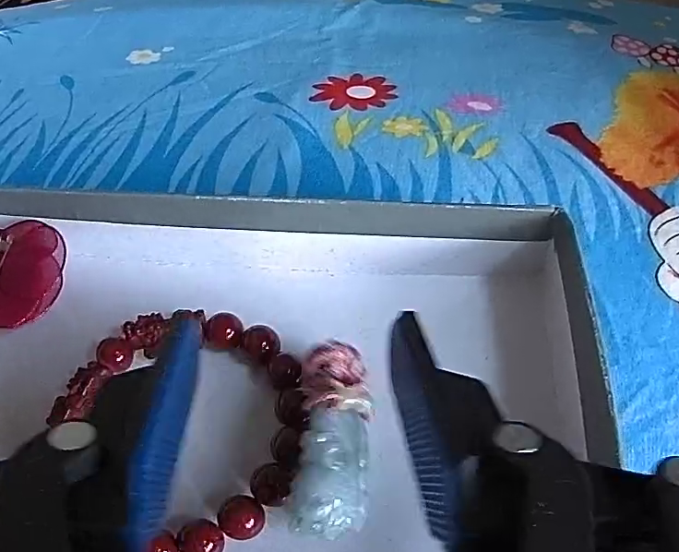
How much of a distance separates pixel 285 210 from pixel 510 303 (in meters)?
0.077

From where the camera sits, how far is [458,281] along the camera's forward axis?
18.3cm

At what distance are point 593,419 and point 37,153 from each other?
256 mm

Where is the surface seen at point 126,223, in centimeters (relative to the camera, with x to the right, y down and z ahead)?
(-7.1, -1.6, 18.2)

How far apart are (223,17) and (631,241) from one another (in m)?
0.261

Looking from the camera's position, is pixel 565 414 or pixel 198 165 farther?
pixel 198 165

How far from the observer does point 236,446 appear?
15.2cm

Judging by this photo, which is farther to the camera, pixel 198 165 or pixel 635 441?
pixel 198 165

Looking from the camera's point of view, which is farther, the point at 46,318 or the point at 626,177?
the point at 626,177

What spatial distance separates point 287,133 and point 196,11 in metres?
0.145

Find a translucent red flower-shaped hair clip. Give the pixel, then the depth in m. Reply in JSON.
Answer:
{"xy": [7, 274], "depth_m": 0.166}

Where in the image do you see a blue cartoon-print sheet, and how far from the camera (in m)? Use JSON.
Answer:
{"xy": [381, 61], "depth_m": 0.282}

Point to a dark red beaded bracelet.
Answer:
(238, 523)

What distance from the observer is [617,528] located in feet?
0.235

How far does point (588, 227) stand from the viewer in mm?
204

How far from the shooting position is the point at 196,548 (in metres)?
0.126

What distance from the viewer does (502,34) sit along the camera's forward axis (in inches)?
11.72

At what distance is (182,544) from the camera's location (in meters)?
0.127

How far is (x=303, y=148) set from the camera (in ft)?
0.776

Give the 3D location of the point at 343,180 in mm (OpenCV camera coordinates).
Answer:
(2, -38, 223)
